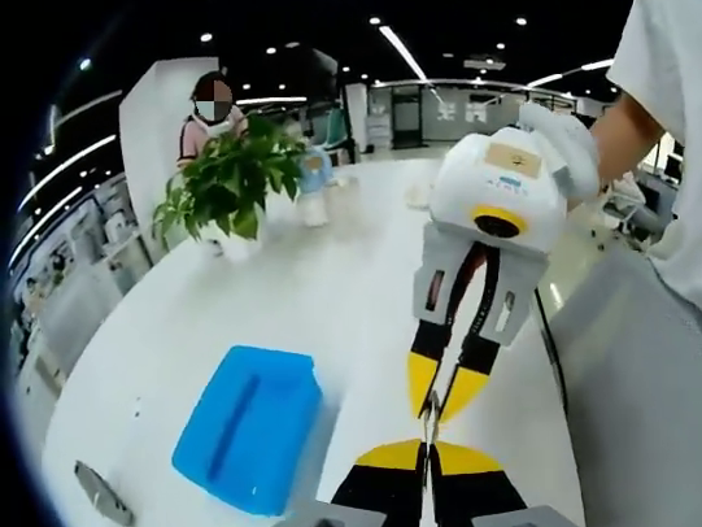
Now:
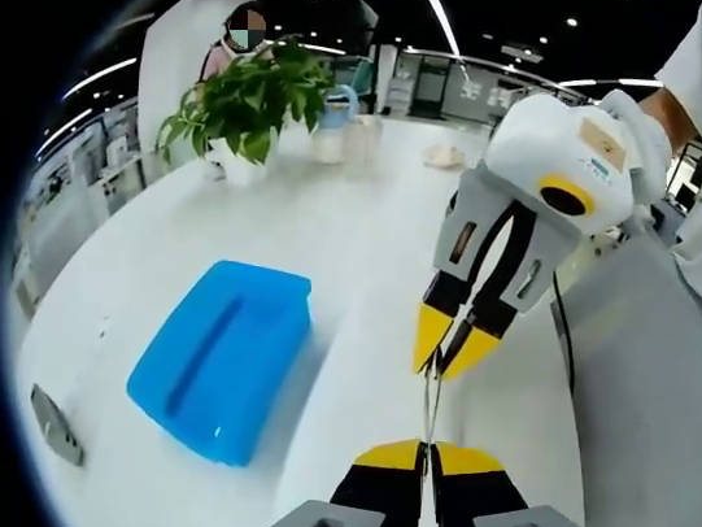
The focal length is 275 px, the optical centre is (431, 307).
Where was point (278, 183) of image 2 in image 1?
[273, 253]
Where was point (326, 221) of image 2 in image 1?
[322, 288]
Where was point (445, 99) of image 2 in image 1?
[424, 125]
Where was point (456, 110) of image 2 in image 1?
[436, 135]
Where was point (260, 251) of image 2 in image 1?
[267, 327]
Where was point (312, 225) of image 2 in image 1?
[309, 294]
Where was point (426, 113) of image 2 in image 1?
[409, 143]
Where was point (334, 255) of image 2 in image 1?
[333, 321]
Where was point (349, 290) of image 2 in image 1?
[350, 354]
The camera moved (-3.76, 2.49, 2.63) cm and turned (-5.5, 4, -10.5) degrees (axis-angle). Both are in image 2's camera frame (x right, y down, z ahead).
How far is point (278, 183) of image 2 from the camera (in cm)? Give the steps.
Same point in image 1: (273, 253)
Lens distortion: too large to triangulate
Depth by eye ≈ 47.5 cm
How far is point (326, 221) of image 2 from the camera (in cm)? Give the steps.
Same point in image 1: (322, 288)
Lens distortion: too large to triangulate
Depth by eye ≈ 38.9 cm
